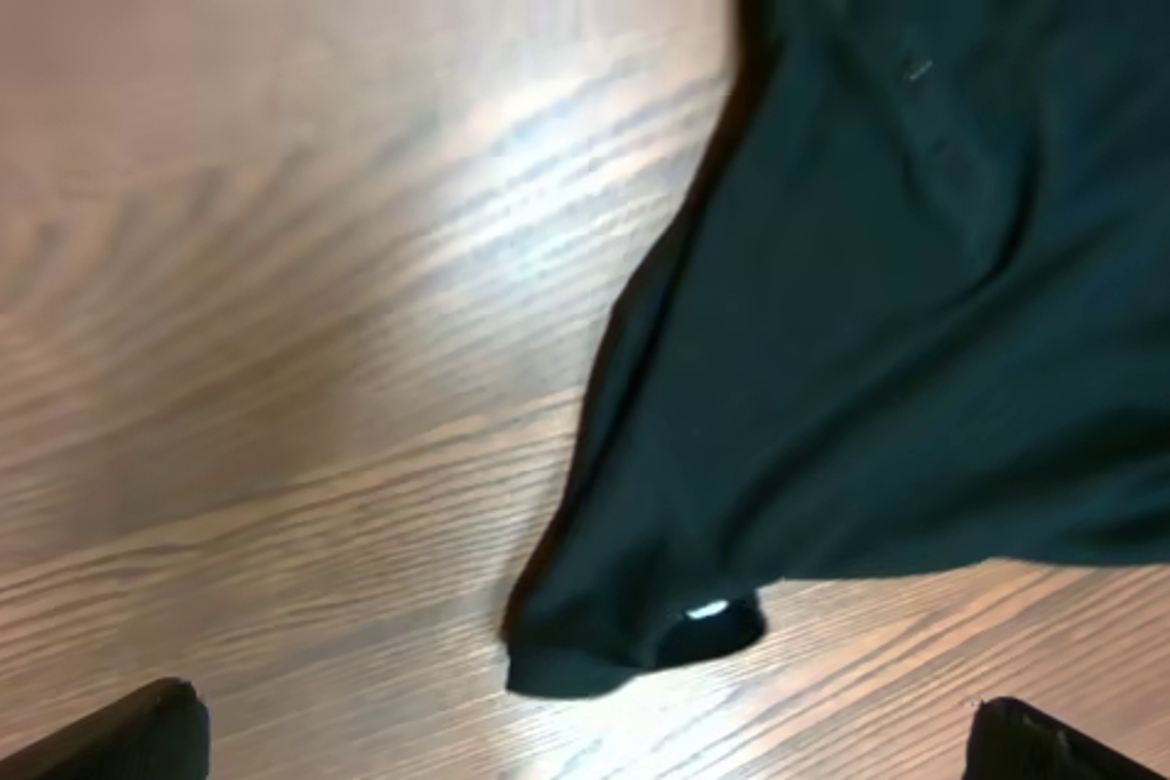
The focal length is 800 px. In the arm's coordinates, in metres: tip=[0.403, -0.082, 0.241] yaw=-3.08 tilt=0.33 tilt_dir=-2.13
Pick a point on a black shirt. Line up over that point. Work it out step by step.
Black shirt: at (989, 342)
Going straight down, the gripper lands at: (474, 411)
Gap right in the image ≈ 0.235 m
Gap up in the image ≈ 0.031 m
Image right, in the arm's axes = (cos(yaw), sin(yaw)) = (cos(-3.08), sin(-3.08)) = (-0.998, -0.062)
Image up, in the arm's axes = (-sin(yaw), cos(yaw)) = (0.062, -0.998)
Move = gap right × image right + gap up × image up = 0.235 × (-0.998, -0.062) + 0.031 × (0.062, -0.998) = (-0.233, -0.046) m
Target = tip + move = (0.403, -0.082) + (-0.233, -0.046) = (0.170, -0.128) m
Distance to move = √((-0.233)² + (-0.046)²) = 0.237 m
Lined up to begin with (within 0.02 m)? 0.237 ≥ 0.02, so no
